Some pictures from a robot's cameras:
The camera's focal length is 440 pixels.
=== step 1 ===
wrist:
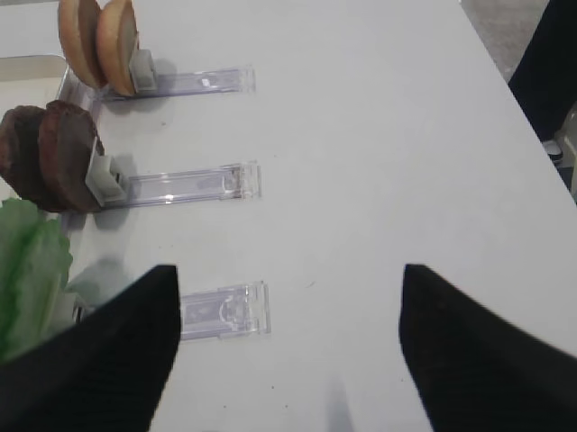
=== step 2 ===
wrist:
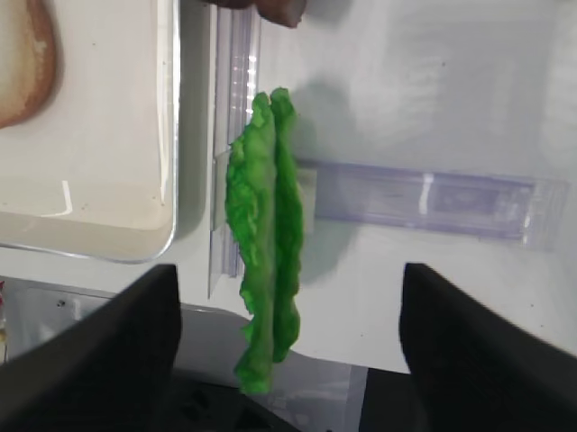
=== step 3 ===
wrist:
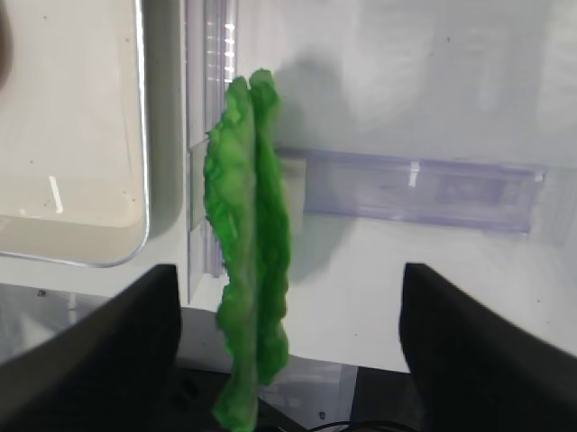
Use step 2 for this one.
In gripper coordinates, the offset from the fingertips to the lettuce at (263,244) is 0.8 cm to the left, 0.6 cm up and 1.7 cm forward.
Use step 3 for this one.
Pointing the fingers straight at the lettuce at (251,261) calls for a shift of 1.0 cm to the left and 1.0 cm up.
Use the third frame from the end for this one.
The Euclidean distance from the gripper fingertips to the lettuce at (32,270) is 20.3 cm.
